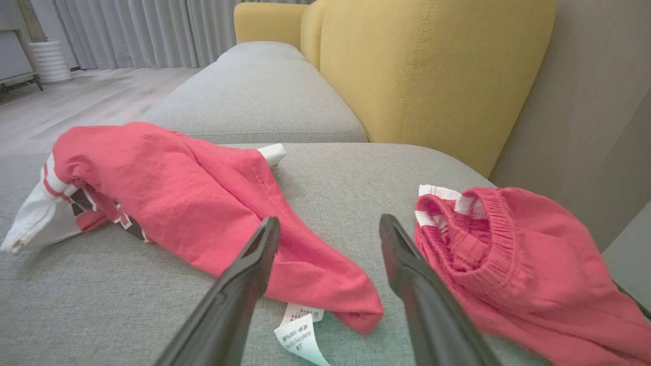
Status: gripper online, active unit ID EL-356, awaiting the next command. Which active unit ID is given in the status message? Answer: The active unit ID is EL-356.
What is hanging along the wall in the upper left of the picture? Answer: Grey curtains
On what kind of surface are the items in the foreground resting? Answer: They are resting on the grey fabric seat of a sofa.
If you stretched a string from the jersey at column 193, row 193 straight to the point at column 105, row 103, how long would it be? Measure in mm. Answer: about 2299 millimeters
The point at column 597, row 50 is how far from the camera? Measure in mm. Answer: about 397 millimeters
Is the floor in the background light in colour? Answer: Yes, the floor in the background is light in colour.
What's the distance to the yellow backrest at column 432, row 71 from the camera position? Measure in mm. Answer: about 465 millimeters
